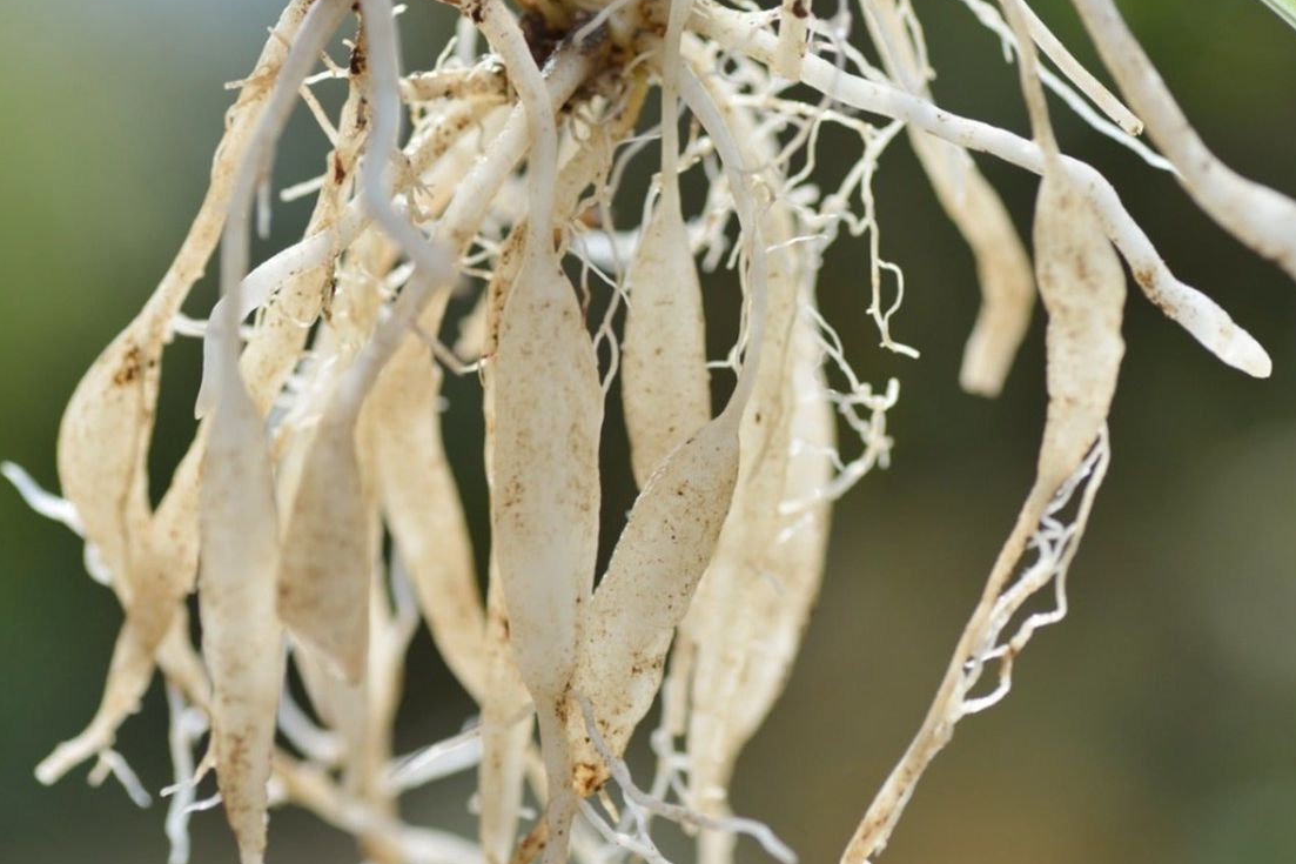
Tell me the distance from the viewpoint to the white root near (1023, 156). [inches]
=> roughly 8.0in
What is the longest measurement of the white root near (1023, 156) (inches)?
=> roughly 2.4in
